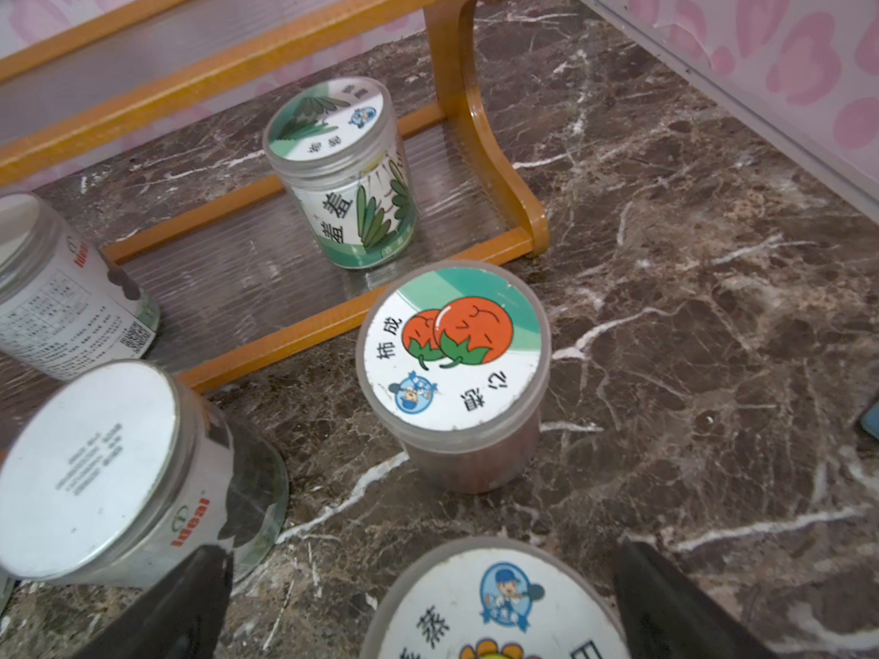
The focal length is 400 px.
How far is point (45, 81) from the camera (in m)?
0.241
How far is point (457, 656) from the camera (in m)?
0.120
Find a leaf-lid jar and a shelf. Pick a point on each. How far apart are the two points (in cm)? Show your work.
Leaf-lid jar: pixel (338, 166), depth ≈ 23.6 cm
Shelf: pixel (466, 121), depth ≈ 31.6 cm
Difference in the image plane ≈ 10.8 cm
Depth difference = 31.6 - 23.6 = 8.0 cm
Total distance = √(difference in the image plane² + depth difference²) = √(10.8² + 8.0²) = 13.4 cm
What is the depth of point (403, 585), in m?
0.133
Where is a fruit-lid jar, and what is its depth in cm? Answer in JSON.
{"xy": [451, 345], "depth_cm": 17.4}
